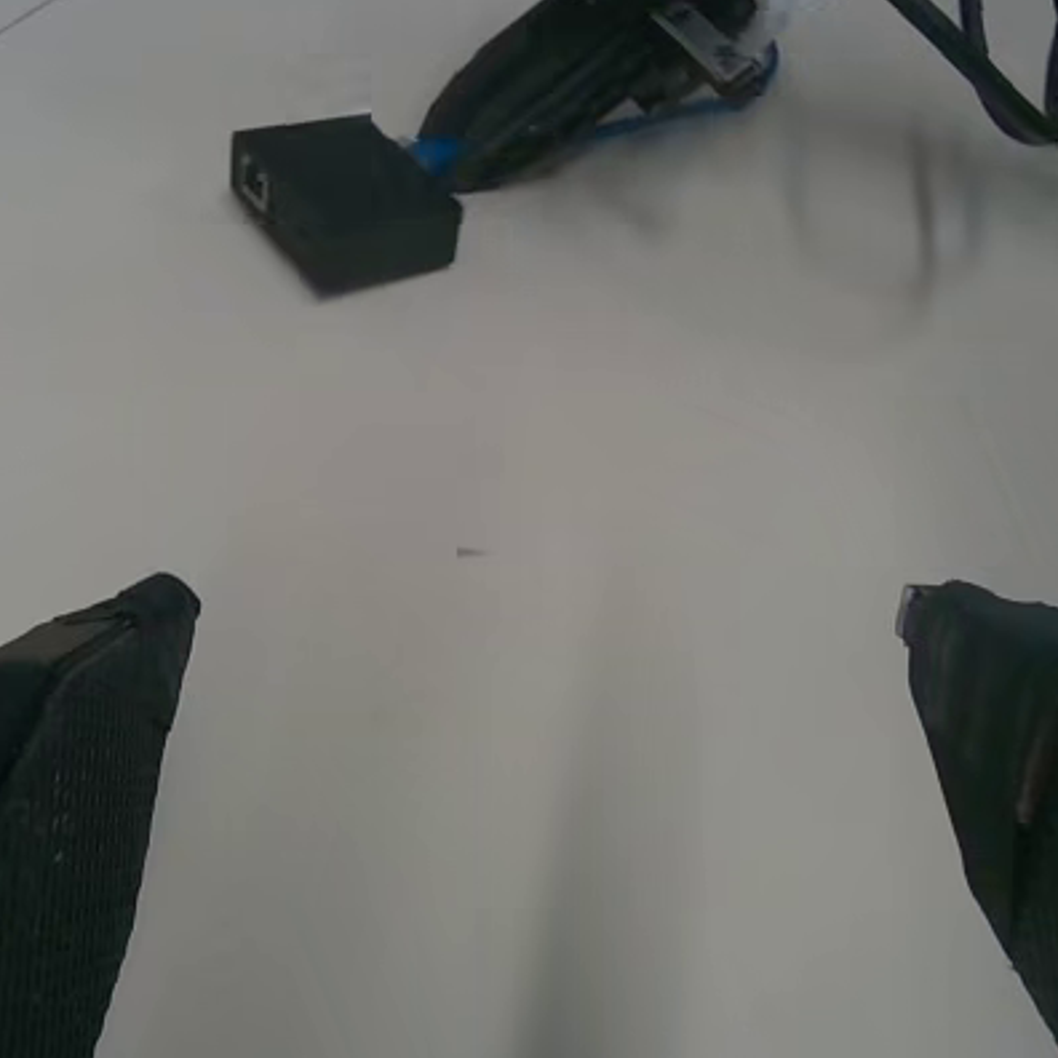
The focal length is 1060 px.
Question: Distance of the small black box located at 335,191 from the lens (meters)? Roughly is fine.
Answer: I'd estimate 0.28 m.

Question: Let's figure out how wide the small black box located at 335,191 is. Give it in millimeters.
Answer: 52 mm

